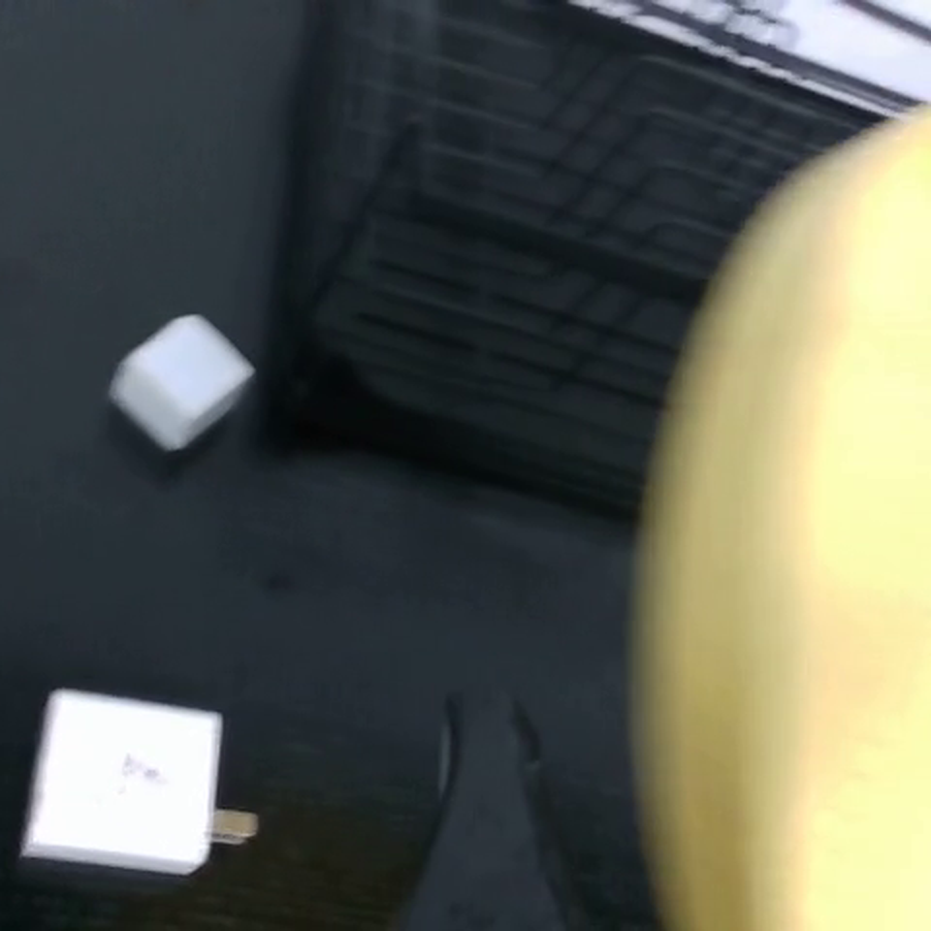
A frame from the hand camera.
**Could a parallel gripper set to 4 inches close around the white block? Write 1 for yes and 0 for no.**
1

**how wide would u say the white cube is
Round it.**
About 2 inches

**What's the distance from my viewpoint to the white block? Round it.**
About 14 inches

